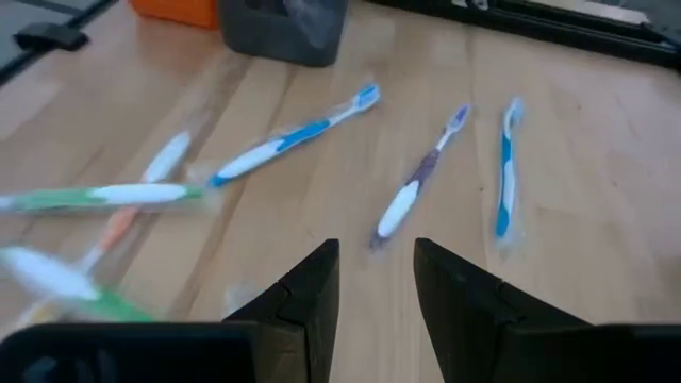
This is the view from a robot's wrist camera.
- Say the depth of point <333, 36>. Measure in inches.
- The camera is 14in from point <333, 36>.
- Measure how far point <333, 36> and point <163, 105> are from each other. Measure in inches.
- The distance is about 7in.
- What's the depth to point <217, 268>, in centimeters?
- Looks like 22cm.
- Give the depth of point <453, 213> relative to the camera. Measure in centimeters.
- Looks like 27cm.
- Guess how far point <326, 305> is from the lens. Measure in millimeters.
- The depth is 73mm.
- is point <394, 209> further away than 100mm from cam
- Yep.
